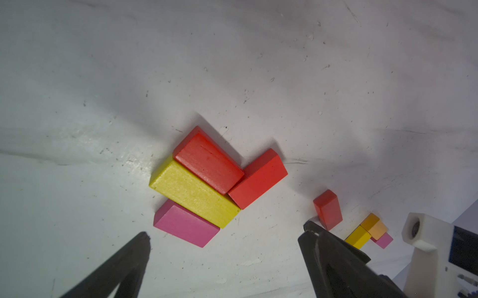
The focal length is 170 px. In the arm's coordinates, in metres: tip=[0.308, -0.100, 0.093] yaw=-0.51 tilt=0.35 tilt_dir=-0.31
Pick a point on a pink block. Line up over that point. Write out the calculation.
Pink block: at (175, 219)
Where the gripper would land: (211, 179)
Error right in the image ≈ -0.036 m
Error up in the image ≈ -0.033 m
Image right, in the arm's axes = (cos(yaw), sin(yaw)) = (cos(-0.51), sin(-0.51)) = (0.873, -0.488)
Image up, in the arm's axes = (-sin(yaw), cos(yaw)) = (0.488, 0.873)
Move = error right × image right + error up × image up = -0.036 × (0.873, -0.488) + (-0.033) × (0.488, 0.873) = (-0.048, -0.011) m
Goal = tip + move = (0.308, -0.100) + (-0.048, -0.011) = (0.260, -0.111) m
Distance to move = √((-0.048)² + (-0.011)²) = 0.049 m
Lined up before the move (within 0.02 m)? 0.049 ≥ 0.02, so no
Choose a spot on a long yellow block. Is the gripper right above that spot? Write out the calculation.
Long yellow block: at (176, 183)
Where the gripper would land: (211, 179)
Error right in the image ≈ -0.029 m
Error up in the image ≈ 0.003 m
Image right, in the arm's axes = (cos(yaw), sin(yaw)) = (cos(-0.51), sin(-0.51)) = (0.873, -0.488)
Image up, in the arm's axes = (-sin(yaw), cos(yaw)) = (0.488, 0.873)
Move = error right × image right + error up × image up = -0.029 × (0.873, -0.488) + 0.003 × (0.488, 0.873) = (-0.024, 0.017) m
Goal = tip + move = (0.308, -0.100) + (-0.024, 0.017) = (0.284, -0.083) m
Distance to move = √((-0.024)² + 0.017²) = 0.029 m
Lined up (within 0.02 m)? 0.029 ≥ 0.02, so no
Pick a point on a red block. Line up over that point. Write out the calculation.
Red block: at (198, 153)
Where the gripper would land: (211, 179)
Error right in the image ≈ -0.009 m
Error up in the image ≈ 0.027 m
Image right, in the arm's axes = (cos(yaw), sin(yaw)) = (cos(-0.51), sin(-0.51)) = (0.873, -0.488)
Image up, in the arm's axes = (-sin(yaw), cos(yaw)) = (0.488, 0.873)
Move = error right × image right + error up × image up = -0.009 × (0.873, -0.488) + 0.027 × (0.488, 0.873) = (0.005, 0.028) m
Goal = tip + move = (0.308, -0.100) + (0.005, 0.028) = (0.313, -0.072) m
Distance to move = √(0.005² + 0.028²) = 0.028 m
Lined up before the move (within 0.02 m)? 0.028 ≥ 0.02, so no
